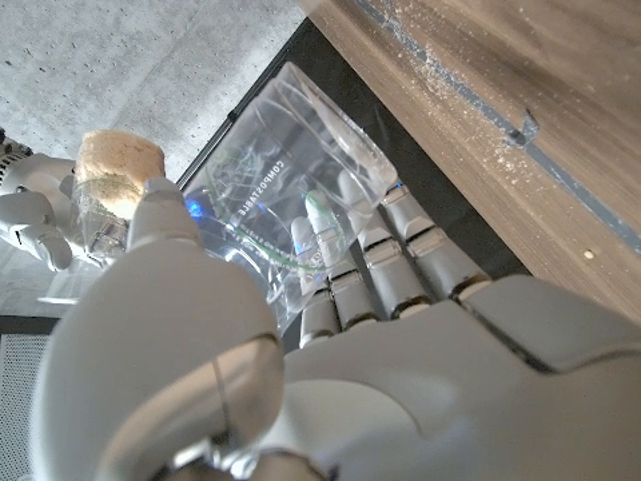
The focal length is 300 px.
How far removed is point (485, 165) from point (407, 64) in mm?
131

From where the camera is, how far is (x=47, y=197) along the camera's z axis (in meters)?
0.284

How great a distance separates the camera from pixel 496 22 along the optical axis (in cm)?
16.6

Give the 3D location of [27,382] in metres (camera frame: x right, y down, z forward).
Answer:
(-1.132, 0.505, 1.097)

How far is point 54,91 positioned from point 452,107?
0.946 m

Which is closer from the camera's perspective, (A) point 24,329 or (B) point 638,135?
(B) point 638,135

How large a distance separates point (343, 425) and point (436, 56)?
0.285m

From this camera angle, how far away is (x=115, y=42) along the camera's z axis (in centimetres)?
73.1

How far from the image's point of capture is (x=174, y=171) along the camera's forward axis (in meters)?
1.050

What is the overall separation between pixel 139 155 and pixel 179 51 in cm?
74.5

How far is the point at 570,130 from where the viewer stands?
0.170 meters

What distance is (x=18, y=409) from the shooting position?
3.374 ft

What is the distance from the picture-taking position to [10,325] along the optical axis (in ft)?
3.791

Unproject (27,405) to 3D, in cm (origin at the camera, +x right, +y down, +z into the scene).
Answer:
(-109.2, 56.4, 105.6)

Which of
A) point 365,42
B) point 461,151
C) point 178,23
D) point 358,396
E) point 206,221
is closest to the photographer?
point 358,396

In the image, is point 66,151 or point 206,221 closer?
point 206,221

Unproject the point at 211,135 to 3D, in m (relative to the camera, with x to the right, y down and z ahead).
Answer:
(-0.374, -0.329, 1.013)

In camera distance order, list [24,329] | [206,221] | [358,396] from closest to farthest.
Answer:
[358,396], [206,221], [24,329]

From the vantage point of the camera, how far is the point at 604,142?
0.154m

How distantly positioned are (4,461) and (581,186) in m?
1.571

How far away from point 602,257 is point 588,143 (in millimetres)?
106

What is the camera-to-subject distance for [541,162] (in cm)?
21.7

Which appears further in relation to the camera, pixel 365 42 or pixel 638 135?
pixel 365 42
